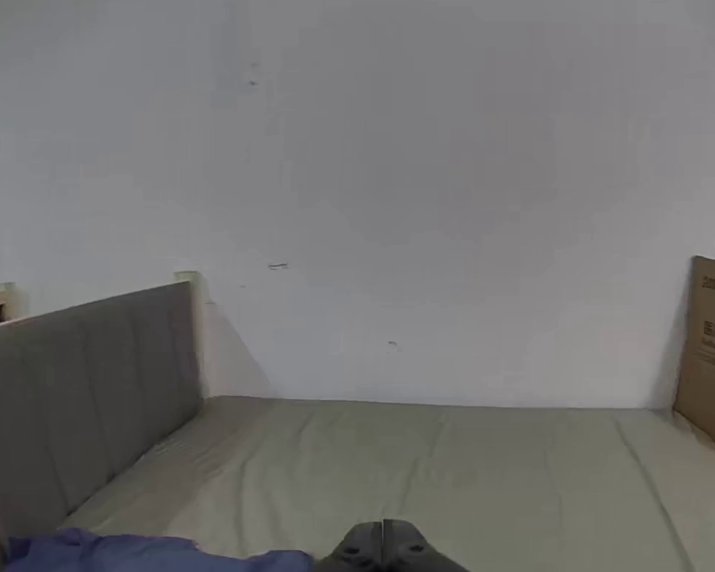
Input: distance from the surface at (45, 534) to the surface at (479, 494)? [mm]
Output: Roughly 792 mm
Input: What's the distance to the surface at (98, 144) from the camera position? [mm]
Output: Roughly 1220 mm
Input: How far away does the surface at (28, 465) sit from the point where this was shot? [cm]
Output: Roughly 49.9 cm
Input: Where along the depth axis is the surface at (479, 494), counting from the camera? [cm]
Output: Roughly 67.8 cm
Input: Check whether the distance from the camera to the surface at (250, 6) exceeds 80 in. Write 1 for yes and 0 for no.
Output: 0
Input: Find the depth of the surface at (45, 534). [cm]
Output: Roughly 49.0 cm
